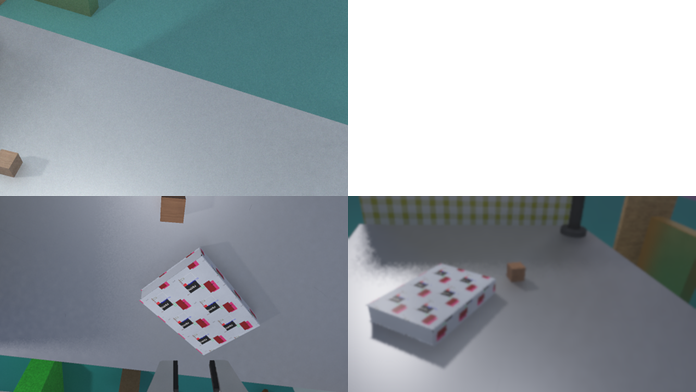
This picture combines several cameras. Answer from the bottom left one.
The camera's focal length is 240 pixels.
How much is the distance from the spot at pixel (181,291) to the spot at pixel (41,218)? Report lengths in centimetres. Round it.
24
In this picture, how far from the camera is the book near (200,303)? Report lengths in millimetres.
418
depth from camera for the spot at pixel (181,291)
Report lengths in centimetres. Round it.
40
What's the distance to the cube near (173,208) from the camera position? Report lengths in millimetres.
317
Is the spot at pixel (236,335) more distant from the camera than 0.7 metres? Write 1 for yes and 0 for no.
0
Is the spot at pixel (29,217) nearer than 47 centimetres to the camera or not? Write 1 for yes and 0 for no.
1
